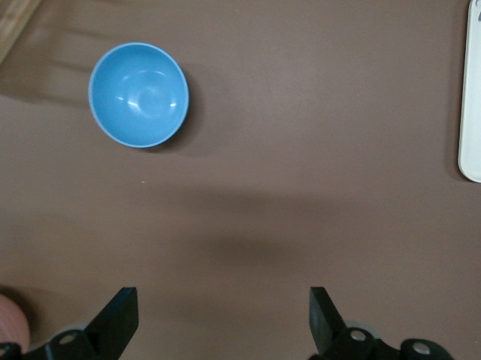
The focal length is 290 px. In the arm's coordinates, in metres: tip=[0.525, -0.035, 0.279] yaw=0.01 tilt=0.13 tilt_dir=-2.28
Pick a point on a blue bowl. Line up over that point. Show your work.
Blue bowl: at (139, 94)
Where the gripper would land: (252, 189)
Gap right in the picture ≈ -0.162 m
Gap up in the picture ≈ 0.144 m
Picture right, in the arm's axes = (cos(yaw), sin(yaw)) = (cos(0.01), sin(0.01)) = (1.000, 0.010)
Picture up, in the arm's axes = (-sin(yaw), cos(yaw)) = (-0.010, 1.000)
Move = gap right × picture right + gap up × picture up = -0.162 × (1.000, 0.010) + 0.144 × (-0.010, 1.000) = (-0.163, 0.142) m
Target = tip + move = (0.525, -0.035) + (-0.163, 0.142) = (0.362, 0.107) m
Distance to move = √((-0.163)² + 0.142²) = 0.216 m
Already lined up (within 0.02 m)? 0.216 ≥ 0.02, so no
